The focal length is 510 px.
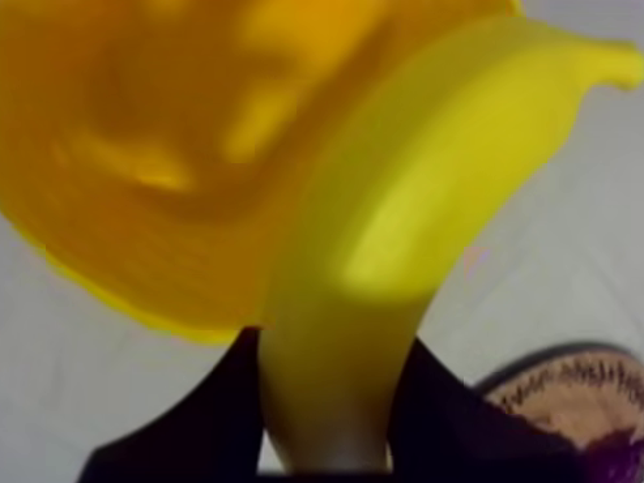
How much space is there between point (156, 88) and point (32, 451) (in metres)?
0.283

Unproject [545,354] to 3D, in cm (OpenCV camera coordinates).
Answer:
(18.3, 9.2, 37.9)

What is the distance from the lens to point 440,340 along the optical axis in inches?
14.09

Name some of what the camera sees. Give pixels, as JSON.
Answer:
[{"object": "banana", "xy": [401, 231]}]

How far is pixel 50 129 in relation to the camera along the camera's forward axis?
0.752ft

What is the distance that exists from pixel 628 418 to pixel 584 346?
0.118 metres

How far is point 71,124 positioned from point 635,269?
0.445 m

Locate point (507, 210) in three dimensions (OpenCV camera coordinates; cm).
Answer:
(13.5, -2.2, 35.0)

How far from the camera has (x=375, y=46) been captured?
29.4 cm

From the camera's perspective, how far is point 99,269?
20.1 cm

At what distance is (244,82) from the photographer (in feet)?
0.932

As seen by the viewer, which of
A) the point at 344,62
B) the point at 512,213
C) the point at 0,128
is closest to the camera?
the point at 0,128

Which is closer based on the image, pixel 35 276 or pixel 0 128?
pixel 0 128

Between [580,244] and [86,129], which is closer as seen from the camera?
[86,129]

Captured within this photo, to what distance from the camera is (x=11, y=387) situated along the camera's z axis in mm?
307

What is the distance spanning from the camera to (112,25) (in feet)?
0.821

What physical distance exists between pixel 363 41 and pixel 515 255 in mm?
189

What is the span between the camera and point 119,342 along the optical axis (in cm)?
31.7
